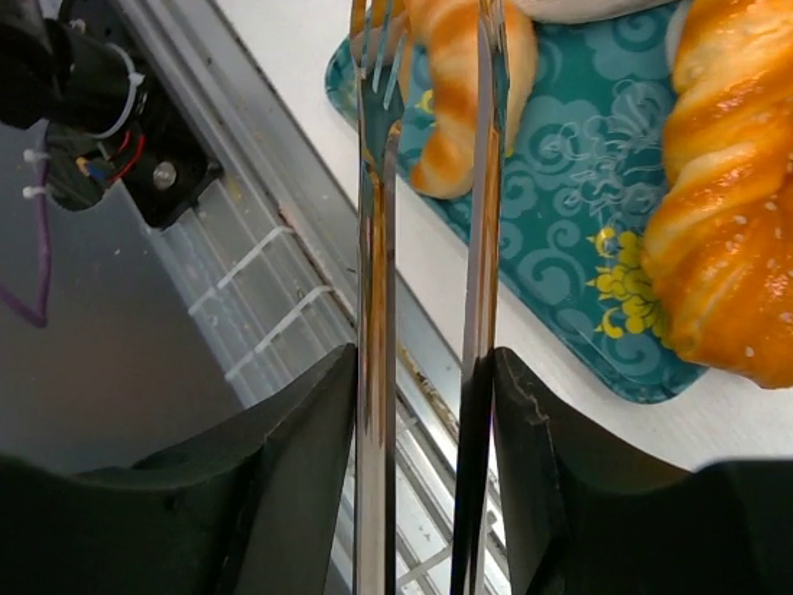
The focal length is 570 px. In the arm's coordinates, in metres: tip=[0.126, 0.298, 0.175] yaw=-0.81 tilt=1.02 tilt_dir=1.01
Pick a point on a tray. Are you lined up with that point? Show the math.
Tray: pixel (584, 182)
Spot straight below the gripper: (546, 352)
Offset right in the image: about 0.022 m
Offset up in the image: about 0.087 m
Image right, in the arm's axes = (cos(yaw), sin(yaw)) = (cos(-0.81), sin(-0.81)) = (0.689, -0.724)
Image up, in the arm's axes = (-sin(yaw), cos(yaw)) = (0.724, 0.689)
Move = offset right * image right + offset up * image up = 0.022 * (0.689, -0.724) + 0.087 * (0.724, 0.689) = (0.078, 0.044) m
New position = tip + move = (0.126, 0.298) + (0.078, 0.044) = (0.204, 0.342) m
Distance to move = sqrt(0.078^2 + 0.044^2) = 0.090 m
Lined up (within 0.02 m)? 0.090 >= 0.02, so no
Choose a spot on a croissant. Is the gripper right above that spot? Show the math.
Croissant: pixel (786, 139)
Spot straight below the gripper: (546, 352)
Offset right in the image: about 0.104 m
Offset up in the image: about 0.082 m
Image right, in the arm's axes = (cos(yaw), sin(yaw)) = (cos(-0.81), sin(-0.81)) = (0.689, -0.724)
Image up, in the arm's axes = (-sin(yaw), cos(yaw)) = (0.724, 0.689)
Move = offset right * image right + offset up * image up = 0.104 * (0.689, -0.724) + 0.082 * (0.724, 0.689) = (0.131, -0.019) m
New position = tip + move = (0.126, 0.298) + (0.131, -0.019) = (0.257, 0.279) m
Distance to move = sqrt(0.131^2 + (-0.019)^2) = 0.132 m
Lined up (within 0.02 m)? 0.132 >= 0.02, so no
